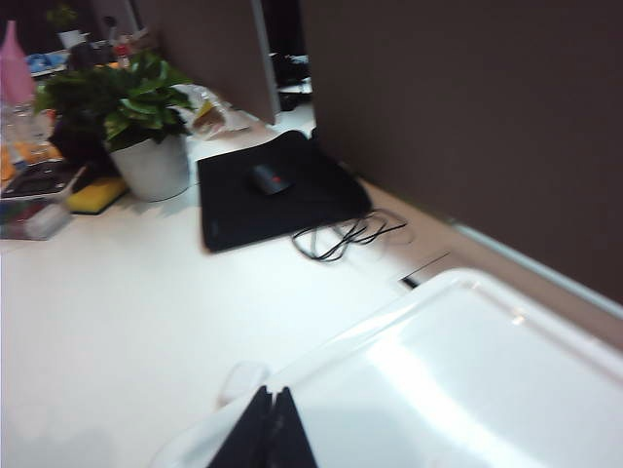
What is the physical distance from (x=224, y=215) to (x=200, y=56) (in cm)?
81.6

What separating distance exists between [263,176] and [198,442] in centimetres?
68.4

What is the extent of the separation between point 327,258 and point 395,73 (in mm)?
282

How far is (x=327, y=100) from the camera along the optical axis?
823 millimetres

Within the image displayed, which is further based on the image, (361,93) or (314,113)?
(314,113)

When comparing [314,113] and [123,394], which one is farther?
[314,113]

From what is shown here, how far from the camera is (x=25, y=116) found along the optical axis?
112.2 cm

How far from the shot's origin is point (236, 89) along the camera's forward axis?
4.073 feet

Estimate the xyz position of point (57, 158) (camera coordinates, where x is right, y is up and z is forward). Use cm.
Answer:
(-60.6, 17.3, 104.1)

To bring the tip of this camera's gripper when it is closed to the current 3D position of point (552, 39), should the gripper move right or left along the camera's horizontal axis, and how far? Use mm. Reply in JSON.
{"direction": "right", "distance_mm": 230}

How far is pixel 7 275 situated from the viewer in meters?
0.74

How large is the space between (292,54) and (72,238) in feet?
2.44

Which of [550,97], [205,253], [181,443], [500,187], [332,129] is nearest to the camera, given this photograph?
[181,443]

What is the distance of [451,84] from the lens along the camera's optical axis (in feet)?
1.80

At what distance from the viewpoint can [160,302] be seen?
0.62 m

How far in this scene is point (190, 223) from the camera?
79.5 centimetres

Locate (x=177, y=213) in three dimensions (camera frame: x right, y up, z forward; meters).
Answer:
(-0.263, 0.037, 0.837)

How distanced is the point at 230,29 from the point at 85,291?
75.9 centimetres

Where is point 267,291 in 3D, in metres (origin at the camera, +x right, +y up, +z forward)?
(-0.069, -0.081, 0.611)

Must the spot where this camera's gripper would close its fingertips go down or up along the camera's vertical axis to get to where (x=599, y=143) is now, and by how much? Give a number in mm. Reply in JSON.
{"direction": "up", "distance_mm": 121}

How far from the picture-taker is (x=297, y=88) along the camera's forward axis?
4.518 ft

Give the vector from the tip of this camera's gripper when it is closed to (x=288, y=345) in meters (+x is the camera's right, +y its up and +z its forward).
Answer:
(-0.025, -0.096, 0.425)

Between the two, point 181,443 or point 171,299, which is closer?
point 181,443

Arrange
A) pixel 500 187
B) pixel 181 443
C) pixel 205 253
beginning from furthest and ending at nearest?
pixel 205 253 → pixel 500 187 → pixel 181 443

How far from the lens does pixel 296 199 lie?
0.78m

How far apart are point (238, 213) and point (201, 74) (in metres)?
0.84

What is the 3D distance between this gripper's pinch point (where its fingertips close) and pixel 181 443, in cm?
8.4
